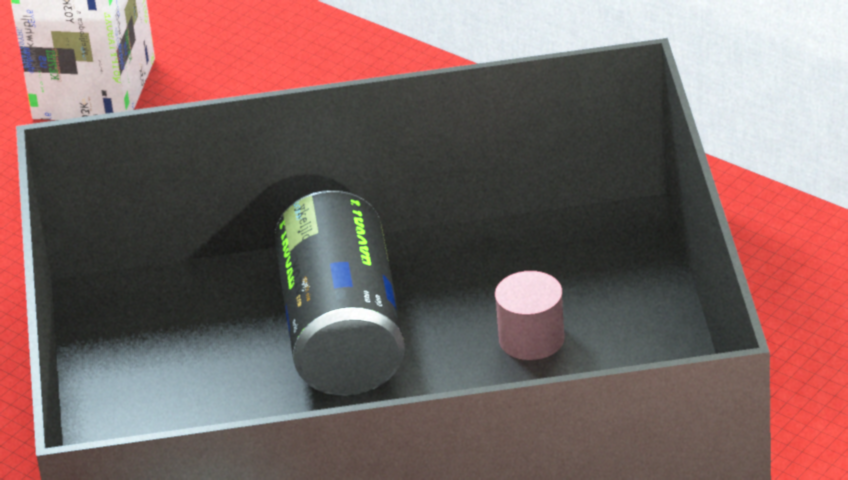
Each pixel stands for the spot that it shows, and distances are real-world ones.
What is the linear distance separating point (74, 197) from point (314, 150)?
0.493 feet

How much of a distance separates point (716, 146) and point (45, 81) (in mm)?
669

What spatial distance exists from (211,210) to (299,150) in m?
0.069

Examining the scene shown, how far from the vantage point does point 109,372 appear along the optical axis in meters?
2.062

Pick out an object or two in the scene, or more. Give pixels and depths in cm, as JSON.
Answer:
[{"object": "cylinder", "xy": [530, 315], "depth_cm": 202.1}]

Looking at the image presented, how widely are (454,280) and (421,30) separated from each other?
0.786 meters

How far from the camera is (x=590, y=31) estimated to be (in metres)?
2.733

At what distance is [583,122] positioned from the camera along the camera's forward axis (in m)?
2.114

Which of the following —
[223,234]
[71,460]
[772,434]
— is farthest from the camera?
[223,234]

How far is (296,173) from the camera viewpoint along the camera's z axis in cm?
211.0

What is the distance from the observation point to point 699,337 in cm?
204.8

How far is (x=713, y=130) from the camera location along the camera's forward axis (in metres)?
2.706

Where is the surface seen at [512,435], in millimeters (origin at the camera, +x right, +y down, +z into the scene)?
(48, 107, 1868)

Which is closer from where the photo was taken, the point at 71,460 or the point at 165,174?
the point at 71,460

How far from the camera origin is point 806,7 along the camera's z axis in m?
2.566

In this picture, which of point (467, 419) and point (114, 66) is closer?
point (467, 419)

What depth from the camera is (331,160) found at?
2.107 metres

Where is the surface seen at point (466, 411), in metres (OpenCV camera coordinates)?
(0.023, 0.093, 1.853)
